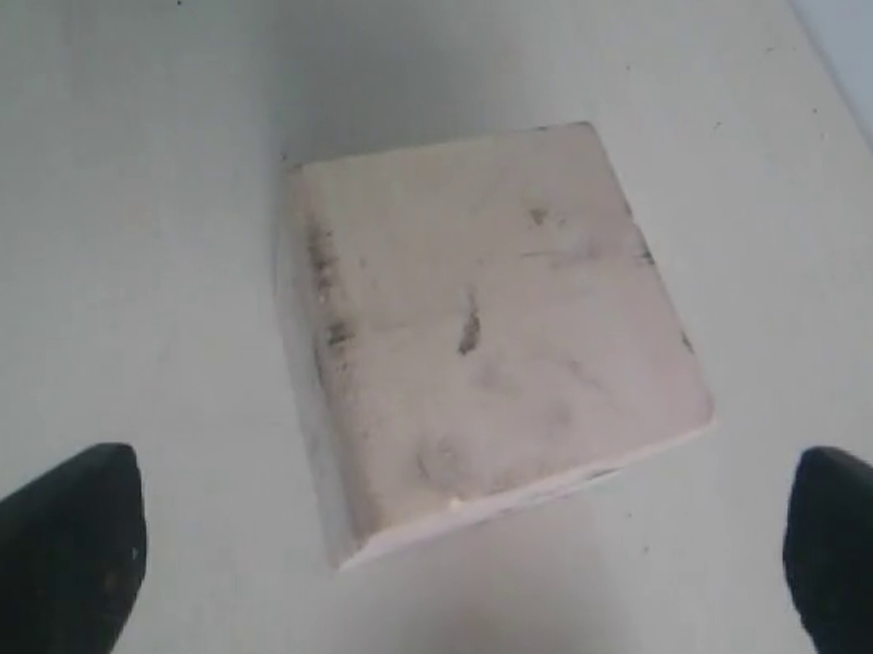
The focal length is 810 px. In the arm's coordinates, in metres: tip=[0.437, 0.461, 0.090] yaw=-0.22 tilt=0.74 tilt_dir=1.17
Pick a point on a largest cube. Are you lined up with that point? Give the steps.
Largest cube: pixel (492, 326)
Where the gripper would land if lowered vertically: (429, 512)
Gap right in the picture ≈ 0.012 m
Gap up in the picture ≈ 0.038 m
Picture right, in the arm's axes = (cos(yaw), sin(yaw)) = (cos(-0.22), sin(-0.22)) = (0.976, -0.218)
Picture up, in the arm's axes = (-sin(yaw), cos(yaw)) = (0.218, 0.976)
Move = gap right * picture right + gap up * picture up = 0.012 * (0.976, -0.218) + 0.038 * (0.218, 0.976) = (0.020, 0.034) m
New position = tip + move = (0.437, 0.461) + (0.020, 0.034) = (0.457, 0.495) m
Length of the move = sqrt(0.020^2 + 0.034^2) = 0.039 m
Lined up (within 0.02 m)? 0.039 >= 0.02, so no
